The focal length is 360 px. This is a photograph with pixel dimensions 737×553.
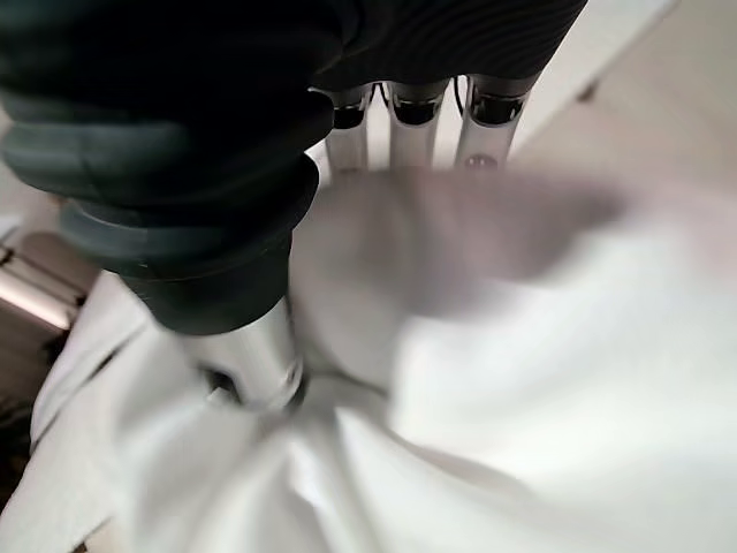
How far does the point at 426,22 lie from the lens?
0.064 m

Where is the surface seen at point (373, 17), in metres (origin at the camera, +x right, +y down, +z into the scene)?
(0.004, -0.047, 0.062)

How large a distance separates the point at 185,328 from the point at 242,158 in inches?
2.27

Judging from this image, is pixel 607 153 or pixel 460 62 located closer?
pixel 460 62

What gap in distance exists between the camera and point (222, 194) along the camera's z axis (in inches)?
2.91

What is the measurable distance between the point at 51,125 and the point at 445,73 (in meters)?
0.079

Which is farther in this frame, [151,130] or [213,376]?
[213,376]

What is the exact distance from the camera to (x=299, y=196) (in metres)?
0.071

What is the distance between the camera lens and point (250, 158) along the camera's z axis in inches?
2.60

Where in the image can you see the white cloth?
(518, 379)

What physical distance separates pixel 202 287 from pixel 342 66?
62 millimetres

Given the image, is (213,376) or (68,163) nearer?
(68,163)

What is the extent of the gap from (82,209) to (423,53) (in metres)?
0.079

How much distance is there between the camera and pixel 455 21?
0.210ft

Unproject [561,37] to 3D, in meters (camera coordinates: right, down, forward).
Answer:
(0.043, -0.053, 0.075)

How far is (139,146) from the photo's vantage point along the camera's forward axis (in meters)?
0.069

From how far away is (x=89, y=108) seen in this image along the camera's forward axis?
0.067m

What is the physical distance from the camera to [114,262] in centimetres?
8.1
